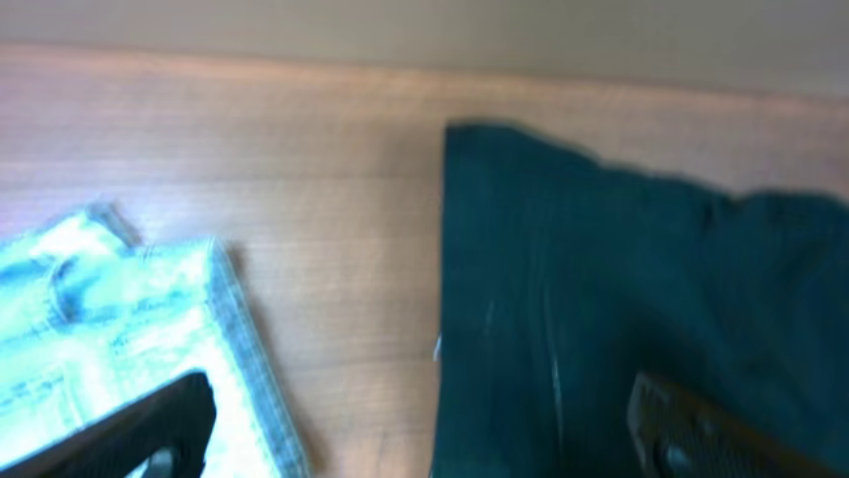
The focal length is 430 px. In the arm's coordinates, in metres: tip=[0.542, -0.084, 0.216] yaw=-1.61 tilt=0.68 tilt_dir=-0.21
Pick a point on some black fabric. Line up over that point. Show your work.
Black fabric: at (624, 272)
Spot straight below the gripper: (380, 351)
Error right in the picture ≈ 0.188 m
Error up in the picture ≈ 0.060 m
Picture right, in the arm's axes = (cos(yaw), sin(yaw)) = (cos(-1.61), sin(-1.61)) = (-0.039, -0.999)
Picture up, in the arm's axes = (-sin(yaw), cos(yaw)) = (0.999, -0.039)
Move = error right × picture right + error up × picture up = 0.188 × (-0.039, -0.999) + 0.060 × (0.999, -0.039) = (0.053, -0.190) m
New position = tip + move = (0.542, -0.084) + (0.053, -0.190) = (0.595, -0.274) m
Length of the move = √(0.053² + (-0.190)²) = 0.197 m
Lined up already (within 0.02 m)? 0.197 ≥ 0.02, so no
